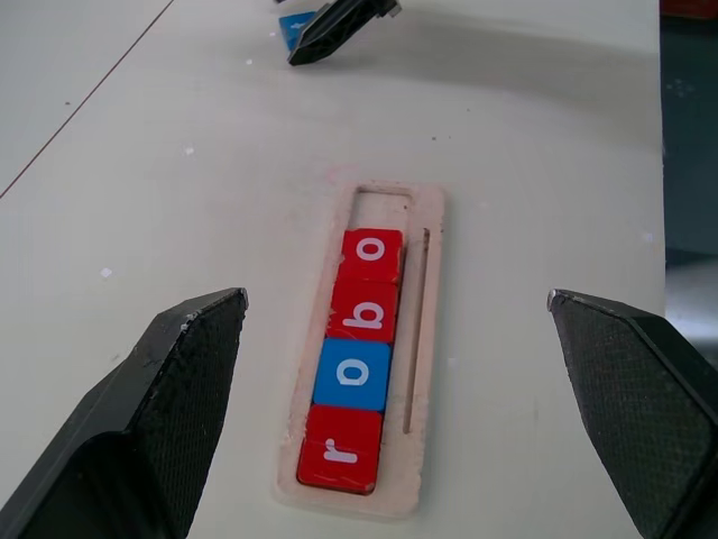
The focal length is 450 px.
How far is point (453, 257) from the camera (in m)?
0.23
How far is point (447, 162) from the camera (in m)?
0.27
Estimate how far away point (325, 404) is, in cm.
18.9
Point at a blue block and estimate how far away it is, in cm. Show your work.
Location: (352, 373)
Opposite edges: (317, 370), (387, 378)
Size in pixels = √((387 − 317)² + (378 − 370)²) = 70 px
True size ≈ 3.1 cm
Distance from the camera = focal length × true size ÷ size in pixels = 450 × 3.1 ÷ 70 = 19.9 cm
